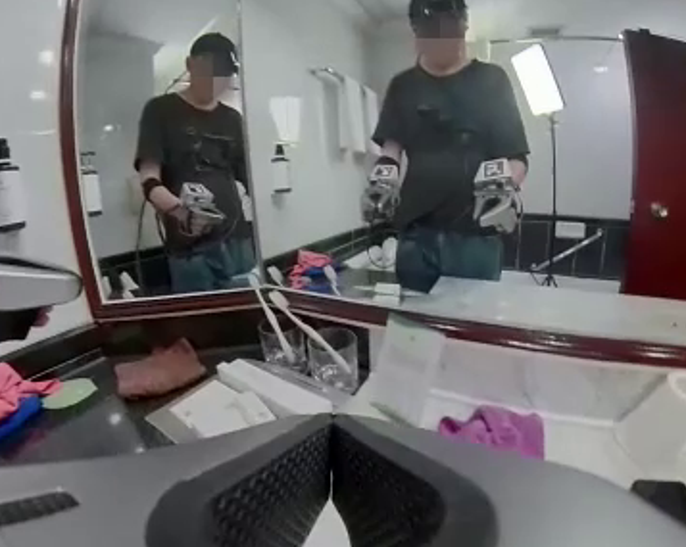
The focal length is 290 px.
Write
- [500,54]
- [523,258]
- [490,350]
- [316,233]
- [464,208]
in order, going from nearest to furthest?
[490,350], [464,208], [316,233], [500,54], [523,258]

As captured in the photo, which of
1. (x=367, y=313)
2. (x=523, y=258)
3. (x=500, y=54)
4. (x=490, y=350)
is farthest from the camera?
(x=523, y=258)

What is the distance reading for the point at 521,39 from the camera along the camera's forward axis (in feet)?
4.394

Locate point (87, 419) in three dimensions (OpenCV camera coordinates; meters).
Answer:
(-0.427, 0.250, 0.359)

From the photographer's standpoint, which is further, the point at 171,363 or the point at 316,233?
the point at 316,233

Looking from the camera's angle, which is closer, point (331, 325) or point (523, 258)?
point (331, 325)

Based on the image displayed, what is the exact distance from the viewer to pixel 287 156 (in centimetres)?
92.2

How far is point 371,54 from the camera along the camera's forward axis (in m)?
1.549

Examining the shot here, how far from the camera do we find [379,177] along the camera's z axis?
84.1 centimetres

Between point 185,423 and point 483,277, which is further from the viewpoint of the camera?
point 483,277

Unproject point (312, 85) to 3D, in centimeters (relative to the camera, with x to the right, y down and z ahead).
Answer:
(-13.2, -82.3, 111.8)

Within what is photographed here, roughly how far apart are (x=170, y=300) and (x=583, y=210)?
2417 mm

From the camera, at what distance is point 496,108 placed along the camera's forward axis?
77.8 centimetres

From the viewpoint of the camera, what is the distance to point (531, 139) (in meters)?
1.669

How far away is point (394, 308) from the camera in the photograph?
439mm

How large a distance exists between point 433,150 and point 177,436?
100.6 cm

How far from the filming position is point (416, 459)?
75 mm

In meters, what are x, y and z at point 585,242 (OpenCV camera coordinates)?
(1.906, -0.230, 1.890)

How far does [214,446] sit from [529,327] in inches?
15.92

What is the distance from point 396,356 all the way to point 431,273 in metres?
0.702

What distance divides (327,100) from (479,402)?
1316 mm

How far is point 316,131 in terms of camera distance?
46.04 inches

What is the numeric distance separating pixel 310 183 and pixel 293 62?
1.686ft
